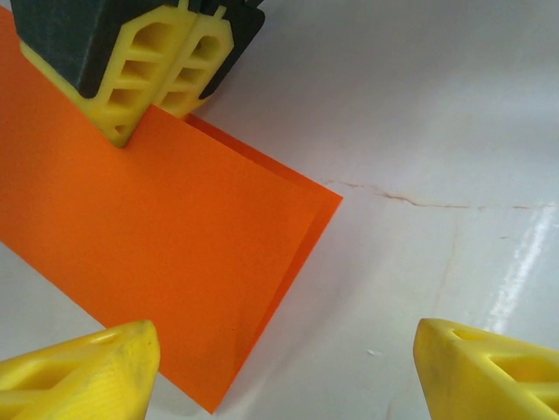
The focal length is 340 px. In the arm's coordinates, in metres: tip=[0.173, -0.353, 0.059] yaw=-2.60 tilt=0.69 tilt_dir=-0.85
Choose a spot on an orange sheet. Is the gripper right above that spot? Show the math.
Orange sheet: pixel (185, 231)
Spot straight below the gripper: (302, 322)
Offset right in the picture: about -0.039 m
Offset up in the picture: about 0.034 m
Picture right, in the arm's axes = (cos(yaw), sin(yaw)) = (cos(-2.60), sin(-2.60)) = (-0.857, -0.516)
Picture up, in the arm's axes = (-sin(yaw), cos(yaw)) = (0.516, -0.857)
Move = offset right * picture right + offset up * picture up = -0.039 * (-0.857, -0.516) + 0.034 * (0.516, -0.857) = (0.051, -0.009) m
Target = tip + move = (0.173, -0.353) + (0.051, -0.009) = (0.224, -0.362) m
Length of the move = sqrt(0.051^2 + (-0.009)^2) = 0.052 m
Lined up (within 0.02 m)? 0.052 >= 0.02, so no
